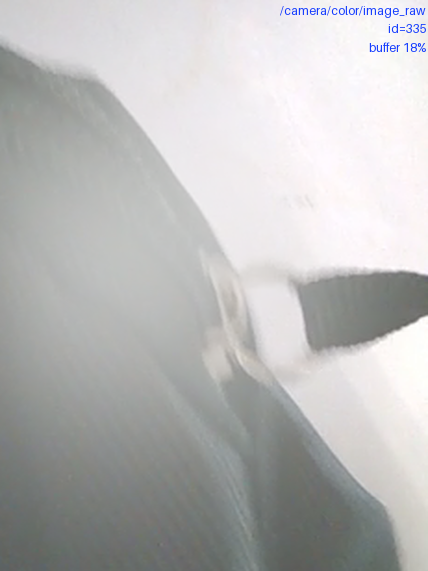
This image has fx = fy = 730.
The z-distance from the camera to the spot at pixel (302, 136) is 0.177 metres.
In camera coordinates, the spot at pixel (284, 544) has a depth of 0.137 metres.
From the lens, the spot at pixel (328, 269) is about 0.169 metres away.
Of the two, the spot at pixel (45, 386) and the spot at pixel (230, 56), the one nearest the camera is the spot at pixel (45, 386).
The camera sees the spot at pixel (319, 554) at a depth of 0.142 metres.
